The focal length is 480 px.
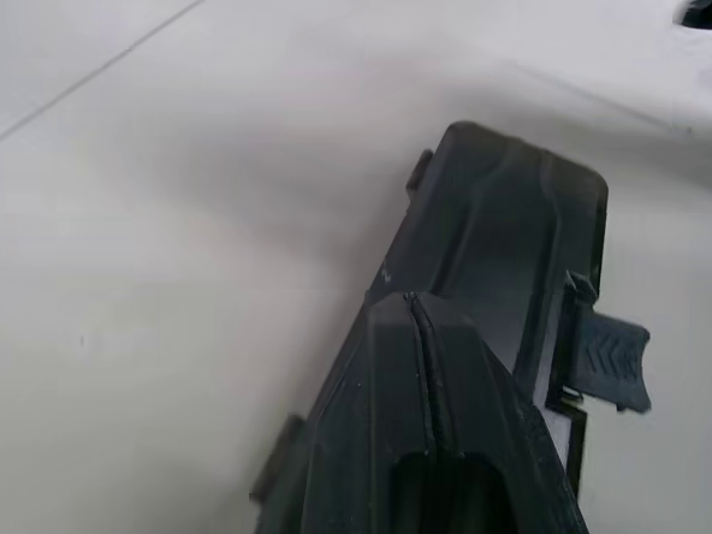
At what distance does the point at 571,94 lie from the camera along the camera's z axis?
0.296 m

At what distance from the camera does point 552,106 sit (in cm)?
28.4

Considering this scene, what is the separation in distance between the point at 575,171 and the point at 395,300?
16.6 centimetres

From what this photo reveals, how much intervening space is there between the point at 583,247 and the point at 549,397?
0.223 feet

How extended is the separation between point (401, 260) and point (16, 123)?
0.600 feet

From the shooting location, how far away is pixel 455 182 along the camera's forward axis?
0.196 metres

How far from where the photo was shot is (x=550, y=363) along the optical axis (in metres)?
0.151

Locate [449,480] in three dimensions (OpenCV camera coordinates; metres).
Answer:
(0.011, 0.026, 0.058)

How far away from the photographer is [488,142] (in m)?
0.214

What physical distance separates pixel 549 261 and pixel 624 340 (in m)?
0.038

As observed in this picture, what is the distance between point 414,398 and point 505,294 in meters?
0.112

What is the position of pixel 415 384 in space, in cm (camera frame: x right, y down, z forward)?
(0.8, 1.6, 6.3)

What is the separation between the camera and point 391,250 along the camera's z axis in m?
0.175

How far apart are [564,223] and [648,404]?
2.95 inches

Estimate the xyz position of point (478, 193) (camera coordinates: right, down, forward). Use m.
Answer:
(0.050, -0.030, 0.193)

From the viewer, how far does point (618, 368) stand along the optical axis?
15.3cm

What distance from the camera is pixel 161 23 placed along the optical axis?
0.272 metres

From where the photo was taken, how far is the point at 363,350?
0.225 feet
